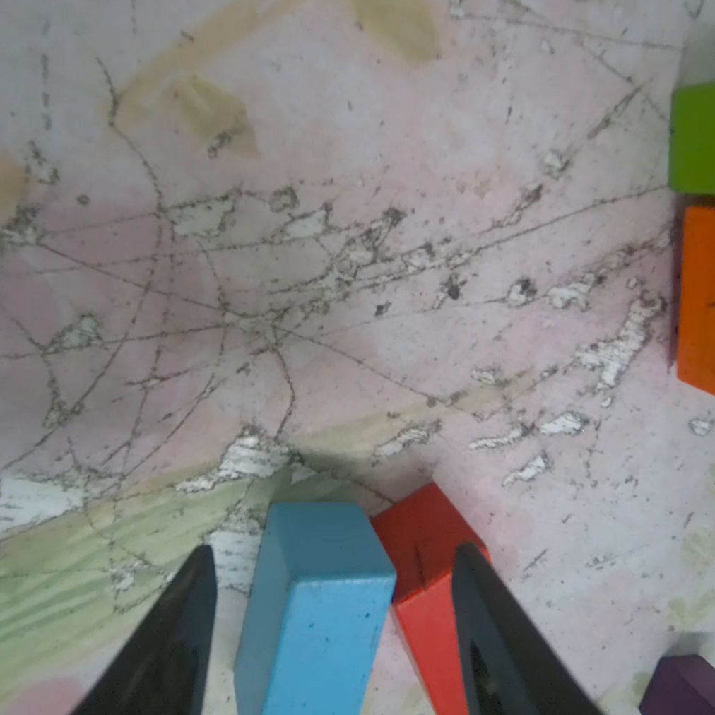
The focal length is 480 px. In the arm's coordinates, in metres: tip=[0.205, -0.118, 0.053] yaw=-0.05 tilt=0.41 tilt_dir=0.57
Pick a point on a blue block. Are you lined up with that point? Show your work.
Blue block: pixel (316, 609)
Going straight down, the gripper lands at: (285, 460)
Offset right in the picture ~ 0.000 m
Offset up in the picture ~ -0.022 m
Picture right, in the arm's axes = (cos(yaw), sin(yaw)) = (cos(-0.05), sin(-0.05)) = (0.999, -0.050)
Picture up, in the arm's axes = (-sin(yaw), cos(yaw)) = (0.050, 0.999)
Move = offset right * picture right + offset up * picture up = 0.000 * (0.999, -0.050) + (-0.022) * (0.050, 0.999) = (-0.001, -0.022) m
Goal = tip + move = (0.205, -0.118) + (-0.001, -0.022) = (0.204, -0.140) m
Length of the move = sqrt((-0.001)**2 + (-0.022)**2) = 0.022 m
Lined up (within 0.02 m)? 0.022 >= 0.02, so no
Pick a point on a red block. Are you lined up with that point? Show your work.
Red block: pixel (422, 551)
Going straight down, the gripper lands at: (285, 460)
Offset right in the picture ~ 0.033 m
Offset up in the picture ~ -0.021 m
Picture right, in the arm's axes = (cos(yaw), sin(yaw)) = (cos(-0.05), sin(-0.05)) = (0.999, -0.050)
Picture up, in the arm's axes = (-sin(yaw), cos(yaw)) = (0.050, 0.999)
Move = offset right * picture right + offset up * picture up = 0.033 * (0.999, -0.050) + (-0.021) * (0.050, 0.999) = (0.032, -0.023) m
Goal = tip + move = (0.205, -0.118) + (0.032, -0.023) = (0.237, -0.141) m
Length of the move = sqrt(0.032**2 + (-0.023)**2) = 0.039 m
Lined up (within 0.02 m)? 0.039 >= 0.02, so no
